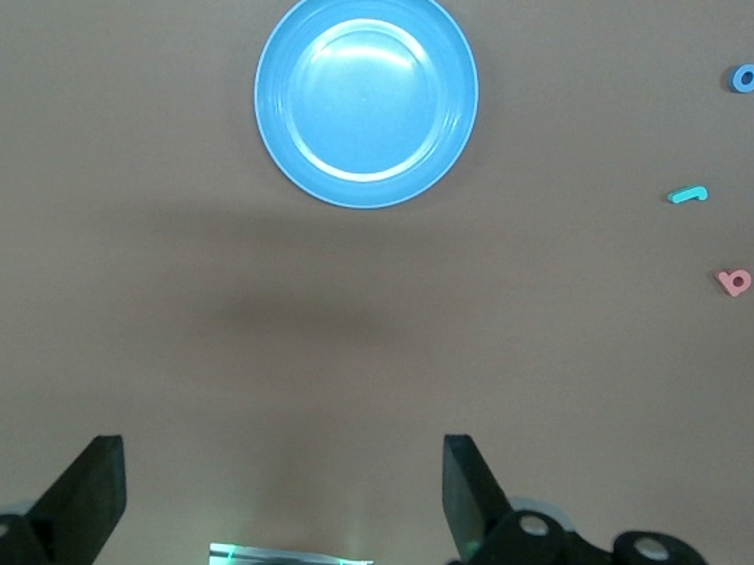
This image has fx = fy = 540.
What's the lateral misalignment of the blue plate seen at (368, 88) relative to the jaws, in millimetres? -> right 55 mm
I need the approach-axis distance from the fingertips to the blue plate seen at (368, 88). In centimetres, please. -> about 34.5 cm
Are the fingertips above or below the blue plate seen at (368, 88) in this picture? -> below
